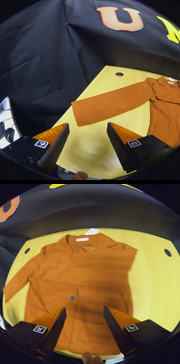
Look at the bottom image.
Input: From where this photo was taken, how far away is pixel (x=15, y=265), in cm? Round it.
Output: 39 centimetres
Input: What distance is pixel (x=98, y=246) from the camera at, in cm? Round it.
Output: 31 centimetres
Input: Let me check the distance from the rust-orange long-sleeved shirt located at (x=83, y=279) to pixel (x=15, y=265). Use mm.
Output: 545 millimetres
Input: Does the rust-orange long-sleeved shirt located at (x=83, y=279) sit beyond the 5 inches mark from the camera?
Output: yes
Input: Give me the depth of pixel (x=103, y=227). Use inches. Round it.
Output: 15 inches
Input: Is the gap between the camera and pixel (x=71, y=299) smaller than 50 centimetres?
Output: yes
